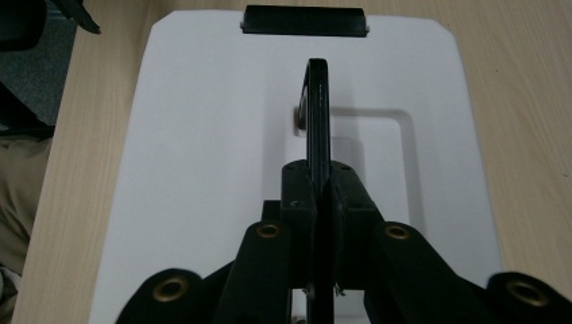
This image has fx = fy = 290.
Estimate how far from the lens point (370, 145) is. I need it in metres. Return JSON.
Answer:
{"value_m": 0.152}
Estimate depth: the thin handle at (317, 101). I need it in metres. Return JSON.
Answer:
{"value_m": 0.097}
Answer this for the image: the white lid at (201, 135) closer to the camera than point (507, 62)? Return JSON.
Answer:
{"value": true}
